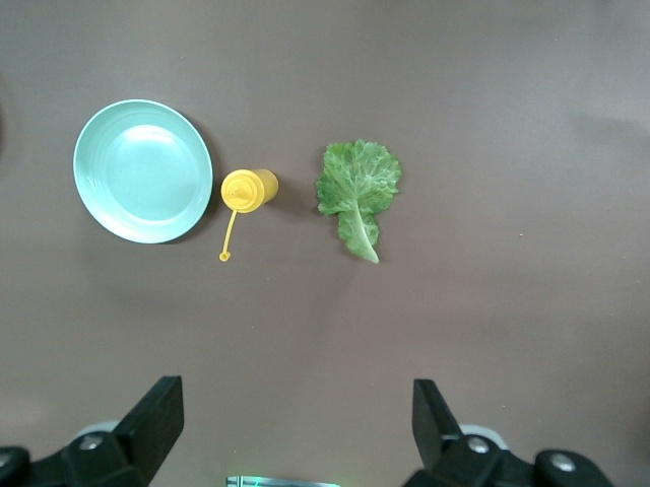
Prompt: In this frame rotated by 180 degrees, is the yellow squeeze bottle near (x=247, y=188) to the right or left of the green lettuce leaf near (x=362, y=172)?
1: right 2: left
Response: 1

Prompt: In a mirror-image copy of this photo, is the yellow squeeze bottle near (x=247, y=188) to the left or right of the green lettuce leaf near (x=362, y=172)?
1: right 2: left
Response: 1

